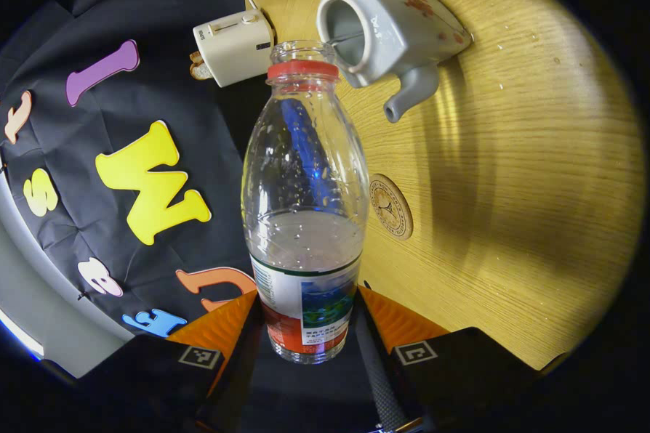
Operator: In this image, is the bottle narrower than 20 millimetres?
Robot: No
